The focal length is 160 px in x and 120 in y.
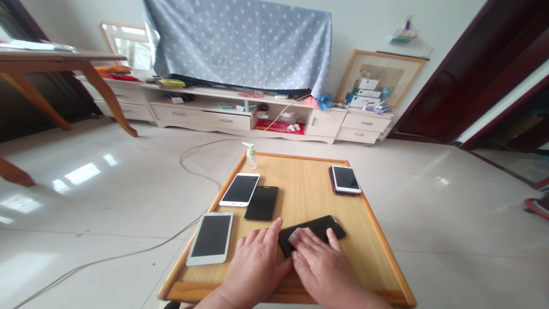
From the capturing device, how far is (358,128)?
1.662m

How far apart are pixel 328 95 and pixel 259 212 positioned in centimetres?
161.3

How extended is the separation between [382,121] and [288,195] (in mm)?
1634

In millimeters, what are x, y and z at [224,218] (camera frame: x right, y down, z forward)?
(-115, 201, 397)

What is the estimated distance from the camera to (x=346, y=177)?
0.520 m

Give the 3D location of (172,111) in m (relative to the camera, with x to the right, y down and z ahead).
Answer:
(-1.006, -0.572, 1.823)

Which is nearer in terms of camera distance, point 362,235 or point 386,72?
point 362,235

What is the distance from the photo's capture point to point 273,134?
1808 mm

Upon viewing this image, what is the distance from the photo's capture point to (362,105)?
5.094 feet

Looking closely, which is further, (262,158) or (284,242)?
(262,158)

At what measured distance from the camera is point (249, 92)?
173.4cm

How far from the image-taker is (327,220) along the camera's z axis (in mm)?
391

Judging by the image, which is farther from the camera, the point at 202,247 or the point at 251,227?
the point at 251,227

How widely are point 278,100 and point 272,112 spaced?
39.5cm

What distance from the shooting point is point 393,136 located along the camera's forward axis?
1.987 meters

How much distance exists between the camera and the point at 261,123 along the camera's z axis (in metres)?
2.017

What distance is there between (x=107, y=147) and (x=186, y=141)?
2.975 feet

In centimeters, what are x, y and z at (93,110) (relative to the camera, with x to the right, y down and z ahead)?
(-222.7, -71.4, 240.6)

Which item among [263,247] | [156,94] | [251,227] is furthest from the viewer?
[156,94]

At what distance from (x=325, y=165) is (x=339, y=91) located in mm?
1529

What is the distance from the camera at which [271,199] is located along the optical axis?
0.450 meters

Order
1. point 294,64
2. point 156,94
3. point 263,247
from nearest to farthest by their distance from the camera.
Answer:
1. point 263,247
2. point 294,64
3. point 156,94

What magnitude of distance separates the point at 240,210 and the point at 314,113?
4.725ft
